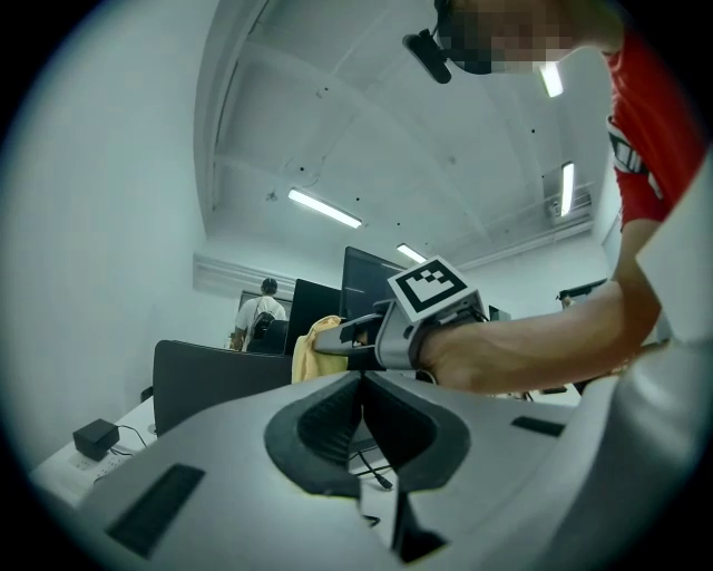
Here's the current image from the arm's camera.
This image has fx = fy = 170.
nearer item, the cloth at pixel column 303, row 363 vs pixel column 349, row 154 = the cloth at pixel column 303, row 363
pixel column 383, row 132 range from camera = 175cm
pixel column 326, row 267 distance from viewpoint = 383cm
pixel column 476, row 204 or pixel column 357, row 323 nearer camera = pixel column 357, row 323
pixel column 459, row 299 z-depth = 13cm
Distance (the cloth at pixel column 303, row 363, pixel column 459, row 299) = 19cm
pixel column 213, row 348 depth from viewpoint = 25cm
